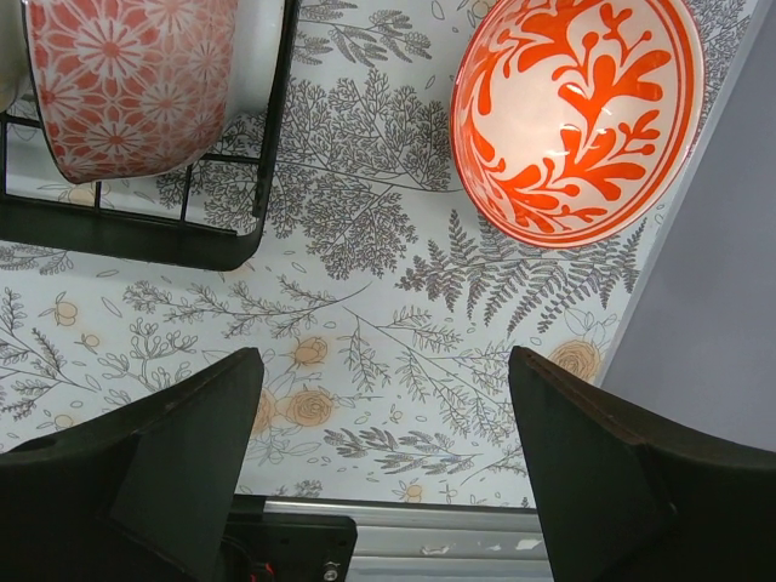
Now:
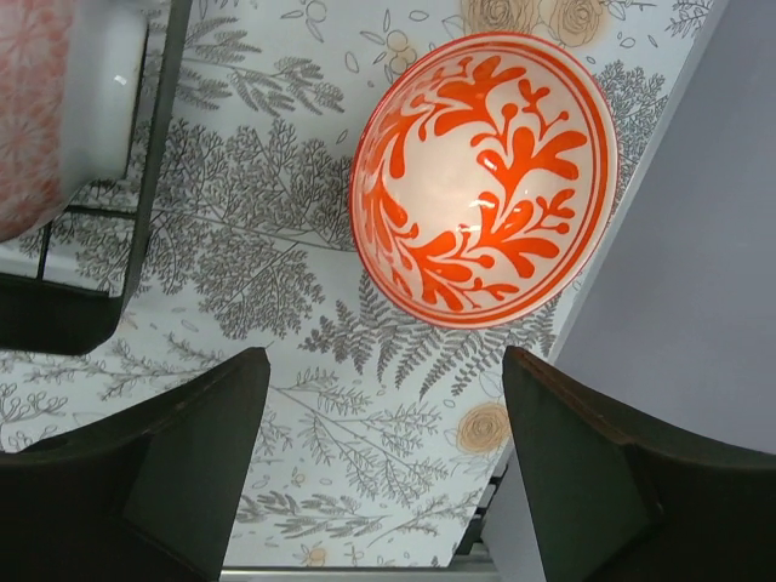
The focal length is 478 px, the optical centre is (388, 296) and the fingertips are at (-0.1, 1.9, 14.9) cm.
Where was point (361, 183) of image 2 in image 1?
[458, 116]
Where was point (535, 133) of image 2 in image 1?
[616, 60]
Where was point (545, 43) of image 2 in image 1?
out of view
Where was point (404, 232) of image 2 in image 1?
[492, 166]
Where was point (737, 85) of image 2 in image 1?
out of view
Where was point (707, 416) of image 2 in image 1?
out of view
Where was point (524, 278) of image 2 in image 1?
[611, 200]
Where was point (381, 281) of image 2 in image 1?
[480, 203]
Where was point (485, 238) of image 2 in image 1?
[569, 168]
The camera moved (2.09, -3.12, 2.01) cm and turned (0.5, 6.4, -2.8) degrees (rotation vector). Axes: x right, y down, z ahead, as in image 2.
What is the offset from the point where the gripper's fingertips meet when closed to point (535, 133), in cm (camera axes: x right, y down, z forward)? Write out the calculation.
Match in image 1: (616, 60)
Lens distortion: small
With the camera's turn undone = (616, 60) rotated by (-0.5, -6.4, 2.8) degrees = (563, 85)
Disparity in y = 85 - 133 = -48 px
Pixels from centre = 85 - 296 = -211 px
Depth = (focal length * move down - pixels from centre * move ahead) / disparity = (478 * (-3.12) - (-211) * 2.01) / (-48) = (-1491.36 - (-424.11)) / (-48) = -1067.25 / (-48) = 22.2 cm
Right of the camera = (x - centre x) * depth / focal length = (535 - 388) * 22.2 / 478 = 6.8 cm
Down from the camera = (y - centre y) * depth / focal length = (133 - 296) * 22.2 / 478 = -7.6 cm
Offset = (right, down, depth) - fingertips = (6.8, -7.6, 22.2) - (-0.1, 1.9, 14.9) = (6.9, -9.5, 7.3) cm
Is that point where the fingertips would close? no
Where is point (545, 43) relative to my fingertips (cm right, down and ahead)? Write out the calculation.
Match in image 1: out of view, so can't triangulate
Estimated depth: about 16.8 cm
Right of the camera = (x - centre x) * depth / focal length = (545 - 388) * 16.8 / 478 = 5.5 cm
Down from the camera = (y - centre y) * depth / focal length = (43 - 296) * 16.8 / 478 = -8.9 cm
Offset = (right, down, depth) - fingertips = (5.5, -8.9, 16.8) - (-0.1, 1.9, 14.9) = (5.6, -10.8, 1.9) cm
Is that point where the fingertips would close? no
